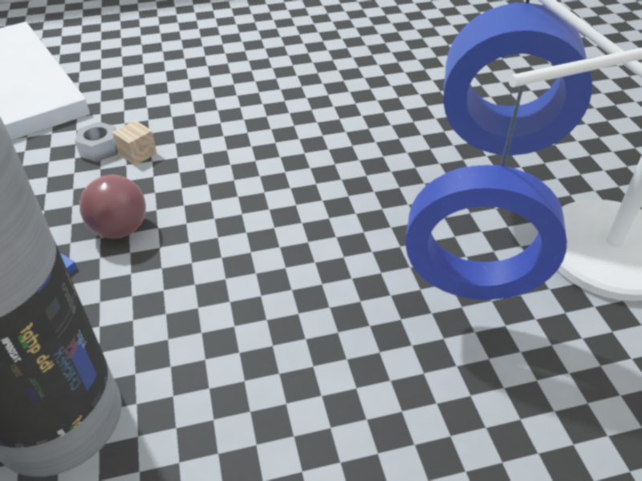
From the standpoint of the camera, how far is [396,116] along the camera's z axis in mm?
712

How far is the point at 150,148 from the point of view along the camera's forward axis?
2.158 ft

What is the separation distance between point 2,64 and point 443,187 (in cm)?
60.6

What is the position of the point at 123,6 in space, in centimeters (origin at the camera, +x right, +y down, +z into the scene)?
(-28.8, -34.3, 92.3)

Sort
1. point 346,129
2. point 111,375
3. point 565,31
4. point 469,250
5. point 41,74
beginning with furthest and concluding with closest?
1. point 41,74
2. point 346,129
3. point 469,250
4. point 565,31
5. point 111,375

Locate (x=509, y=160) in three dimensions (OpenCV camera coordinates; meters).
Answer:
(0.195, -0.083, 0.653)

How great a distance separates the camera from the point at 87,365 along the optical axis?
1.277 ft

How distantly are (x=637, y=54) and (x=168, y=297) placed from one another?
38.6 centimetres

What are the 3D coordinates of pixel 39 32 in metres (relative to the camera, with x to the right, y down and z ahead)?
(-0.386, -0.286, 0.866)

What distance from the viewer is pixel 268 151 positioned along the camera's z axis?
66.8 cm

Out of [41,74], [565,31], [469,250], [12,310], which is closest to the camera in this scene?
[12,310]

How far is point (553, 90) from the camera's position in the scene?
1.765 feet

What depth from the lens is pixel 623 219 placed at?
522 mm

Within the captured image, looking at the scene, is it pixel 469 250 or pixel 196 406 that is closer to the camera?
pixel 196 406

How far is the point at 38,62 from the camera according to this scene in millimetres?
764

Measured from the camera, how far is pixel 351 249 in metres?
0.56

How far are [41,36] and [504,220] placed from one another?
66.6 centimetres

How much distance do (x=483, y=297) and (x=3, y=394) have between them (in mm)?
321

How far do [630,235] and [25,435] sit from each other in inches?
19.53

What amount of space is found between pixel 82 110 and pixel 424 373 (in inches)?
19.27

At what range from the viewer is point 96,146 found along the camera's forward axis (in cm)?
64.6

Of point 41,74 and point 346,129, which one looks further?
point 41,74
